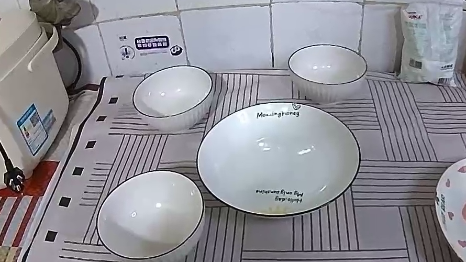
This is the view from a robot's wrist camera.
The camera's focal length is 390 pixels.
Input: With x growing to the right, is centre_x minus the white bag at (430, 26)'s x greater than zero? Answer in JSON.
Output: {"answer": "no"}
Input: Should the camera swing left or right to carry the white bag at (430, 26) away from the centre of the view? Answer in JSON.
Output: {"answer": "left"}
